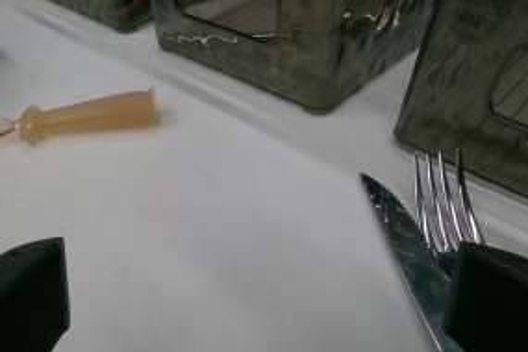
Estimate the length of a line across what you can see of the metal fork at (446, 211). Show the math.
Actual span ≈ 2.4 cm
Opposite edges: (416, 219), (470, 205)
Apparent span = √((470 - 416)² + (219 - 205)²) = 56 px
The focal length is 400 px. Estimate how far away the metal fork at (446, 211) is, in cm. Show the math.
Depth = focal length · actual span / apparent span = 400 · 2.4 / 56 = 17.1 cm
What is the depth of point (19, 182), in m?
0.21
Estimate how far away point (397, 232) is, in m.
0.17
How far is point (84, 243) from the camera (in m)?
0.18
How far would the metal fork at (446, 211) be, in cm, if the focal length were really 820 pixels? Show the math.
Depth = focal length · actual span / apparent span = 820 · 2.4 / 56 = 35.1 cm
